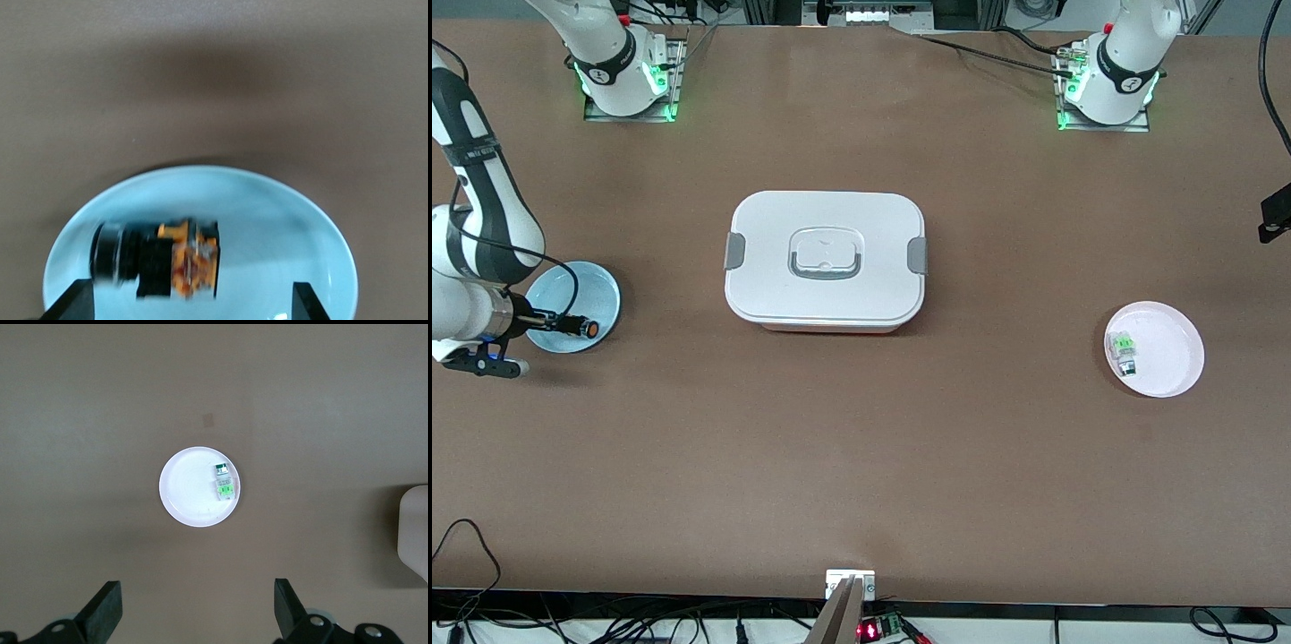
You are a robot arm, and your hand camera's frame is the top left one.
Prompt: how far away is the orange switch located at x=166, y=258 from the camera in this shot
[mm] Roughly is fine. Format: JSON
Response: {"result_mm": 176}

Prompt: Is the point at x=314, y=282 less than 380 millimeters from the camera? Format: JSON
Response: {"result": true}

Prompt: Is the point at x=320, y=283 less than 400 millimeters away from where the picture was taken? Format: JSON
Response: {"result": true}

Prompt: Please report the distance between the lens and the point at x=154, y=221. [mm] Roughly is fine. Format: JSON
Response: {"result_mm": 195}

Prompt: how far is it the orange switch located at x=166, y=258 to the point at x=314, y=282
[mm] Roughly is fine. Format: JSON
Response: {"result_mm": 99}

